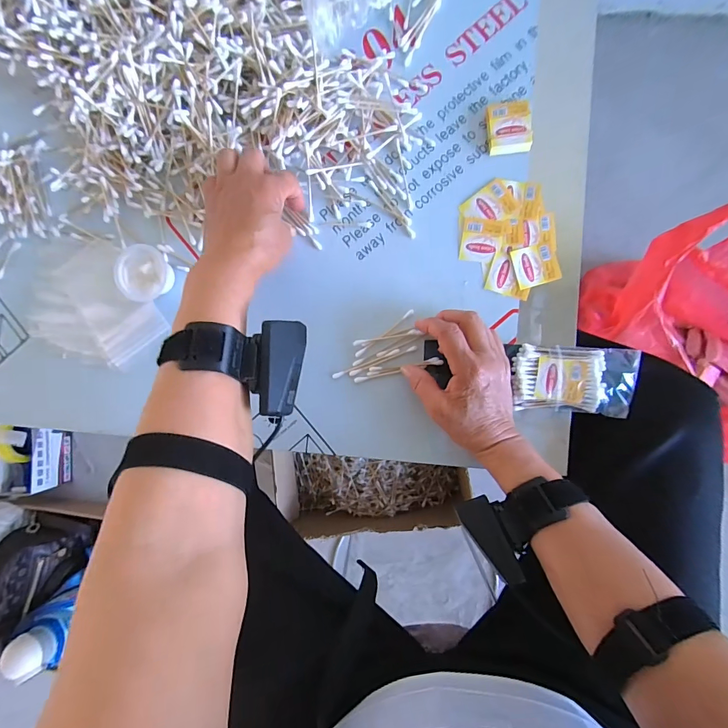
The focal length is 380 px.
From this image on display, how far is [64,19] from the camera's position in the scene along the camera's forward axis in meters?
0.349

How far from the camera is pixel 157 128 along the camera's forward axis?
379 mm

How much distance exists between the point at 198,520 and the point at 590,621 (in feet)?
0.883

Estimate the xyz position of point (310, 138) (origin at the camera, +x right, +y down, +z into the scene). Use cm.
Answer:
(-5.2, -22.1, 37.8)

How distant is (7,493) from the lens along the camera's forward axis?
783mm

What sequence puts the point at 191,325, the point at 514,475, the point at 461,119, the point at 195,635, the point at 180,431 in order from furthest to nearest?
the point at 461,119 > the point at 514,475 > the point at 191,325 > the point at 180,431 > the point at 195,635

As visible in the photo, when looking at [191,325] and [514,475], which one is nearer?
[191,325]

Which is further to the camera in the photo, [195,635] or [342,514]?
[342,514]

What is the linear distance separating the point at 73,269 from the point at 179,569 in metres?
0.359

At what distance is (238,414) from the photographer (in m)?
0.272

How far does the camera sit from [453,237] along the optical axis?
0.391 metres

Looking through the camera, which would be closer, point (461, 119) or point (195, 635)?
point (195, 635)

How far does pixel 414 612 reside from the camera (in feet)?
2.656

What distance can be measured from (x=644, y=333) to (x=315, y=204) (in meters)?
0.544

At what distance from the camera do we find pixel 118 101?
361 mm

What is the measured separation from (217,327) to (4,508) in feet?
2.869

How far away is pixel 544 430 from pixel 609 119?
925 millimetres

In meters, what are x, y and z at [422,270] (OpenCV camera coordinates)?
(0.060, -0.095, 0.394)

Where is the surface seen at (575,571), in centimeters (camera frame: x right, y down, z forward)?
(15.2, 14.9, 27.6)

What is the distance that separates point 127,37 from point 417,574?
37.27 inches

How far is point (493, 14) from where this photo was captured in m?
0.393

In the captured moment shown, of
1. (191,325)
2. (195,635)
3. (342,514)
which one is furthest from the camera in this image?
(342,514)

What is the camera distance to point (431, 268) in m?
0.392
